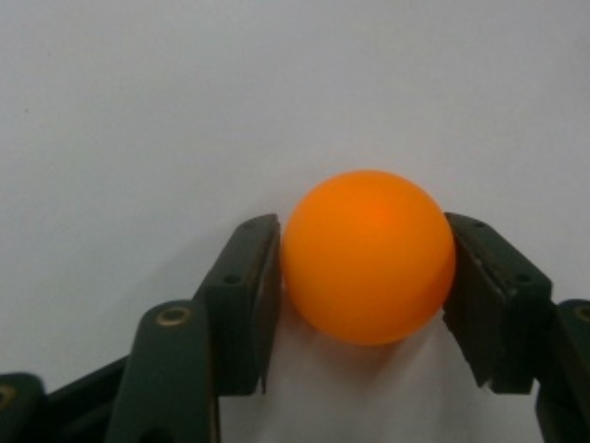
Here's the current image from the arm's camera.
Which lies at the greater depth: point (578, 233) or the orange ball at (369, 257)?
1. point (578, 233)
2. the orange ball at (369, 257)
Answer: 1. point (578, 233)
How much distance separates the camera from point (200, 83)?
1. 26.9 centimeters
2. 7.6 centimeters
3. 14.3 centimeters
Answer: 3. 14.3 centimeters
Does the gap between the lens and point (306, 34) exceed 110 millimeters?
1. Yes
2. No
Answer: 1. Yes
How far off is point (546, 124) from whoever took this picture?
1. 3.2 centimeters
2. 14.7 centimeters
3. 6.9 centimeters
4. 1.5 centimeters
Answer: 2. 14.7 centimeters
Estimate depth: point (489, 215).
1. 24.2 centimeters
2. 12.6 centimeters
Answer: 2. 12.6 centimeters
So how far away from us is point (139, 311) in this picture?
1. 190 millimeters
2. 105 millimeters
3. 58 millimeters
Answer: 2. 105 millimeters
